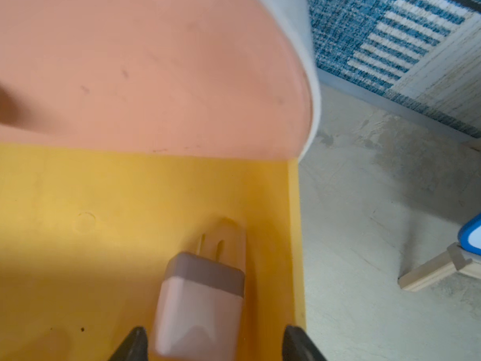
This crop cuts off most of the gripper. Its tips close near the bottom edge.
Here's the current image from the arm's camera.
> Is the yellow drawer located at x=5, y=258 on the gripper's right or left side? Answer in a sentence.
The answer is left.
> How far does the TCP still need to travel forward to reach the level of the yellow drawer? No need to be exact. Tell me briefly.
0.06 metres or so.
